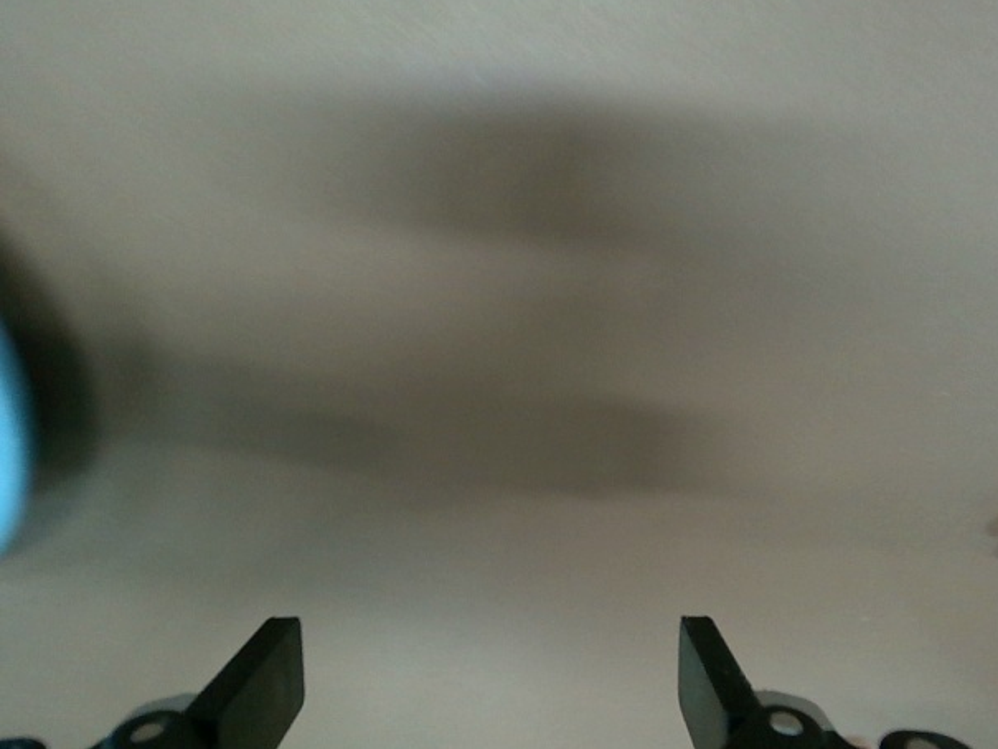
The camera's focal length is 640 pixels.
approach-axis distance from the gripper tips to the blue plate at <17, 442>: 3.4 centimeters
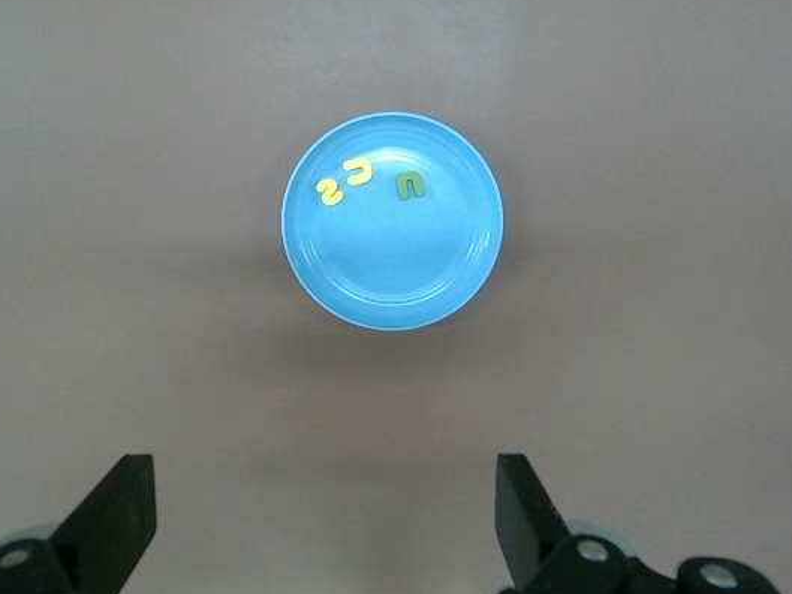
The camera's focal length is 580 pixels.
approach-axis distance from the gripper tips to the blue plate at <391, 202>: 37.5 centimeters
